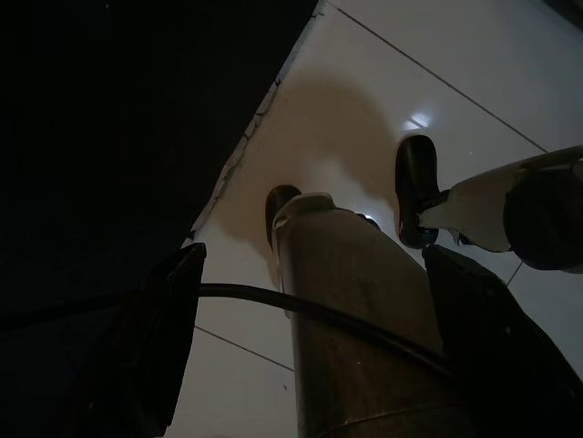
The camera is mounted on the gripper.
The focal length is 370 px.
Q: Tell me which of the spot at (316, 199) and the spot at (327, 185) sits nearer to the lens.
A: The spot at (316, 199).
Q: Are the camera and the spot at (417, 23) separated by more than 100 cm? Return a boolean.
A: False
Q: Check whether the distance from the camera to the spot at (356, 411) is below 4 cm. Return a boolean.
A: False
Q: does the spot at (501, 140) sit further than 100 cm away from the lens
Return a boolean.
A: False
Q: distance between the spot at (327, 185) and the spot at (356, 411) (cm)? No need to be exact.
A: Approx. 50 cm.
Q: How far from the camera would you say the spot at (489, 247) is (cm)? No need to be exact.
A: Approx. 36 cm.
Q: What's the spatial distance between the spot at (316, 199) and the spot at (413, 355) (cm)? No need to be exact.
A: Approx. 31 cm.
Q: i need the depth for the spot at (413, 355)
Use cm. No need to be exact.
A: Approx. 10 cm.
